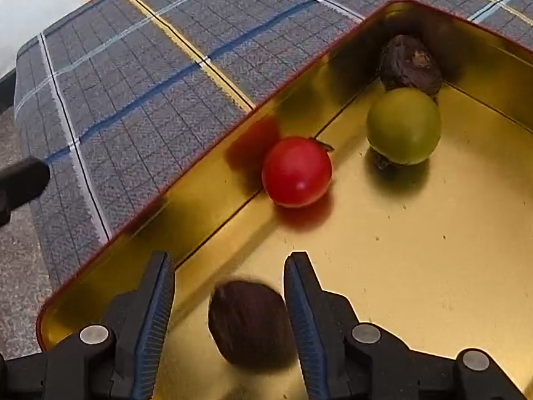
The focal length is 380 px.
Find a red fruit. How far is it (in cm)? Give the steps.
Pixel: (296, 173)
Endpoints: (261, 172), (332, 172)
Size in pixels = 332 - 261 = 71 px
Real size ~ 3.1 cm
Distance from the camera = focal length * real size / size in pixels = 380 * 3.1 / 71 = 16.6 cm
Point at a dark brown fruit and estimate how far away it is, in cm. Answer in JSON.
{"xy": [405, 59], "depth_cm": 17.5}
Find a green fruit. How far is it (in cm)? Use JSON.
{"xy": [402, 120], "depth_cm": 15.3}
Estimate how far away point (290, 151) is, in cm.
16.0
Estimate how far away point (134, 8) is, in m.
0.353
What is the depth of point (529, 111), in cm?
15.1
